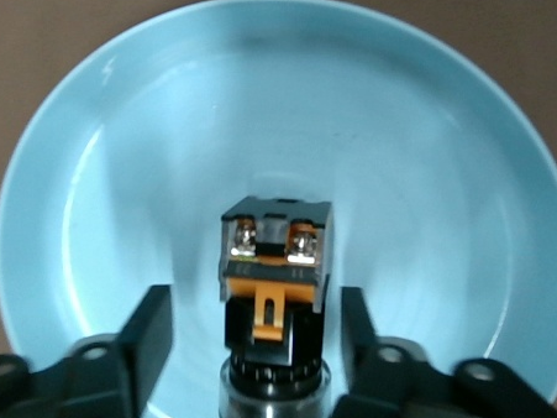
Q: how much do we translate the arm in the plane normal to the approach direction to target the light blue plate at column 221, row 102
A: left: 1.0 cm, up: 7.7 cm
Q: Report the depth value at the light blue plate.
A: about 15.2 cm
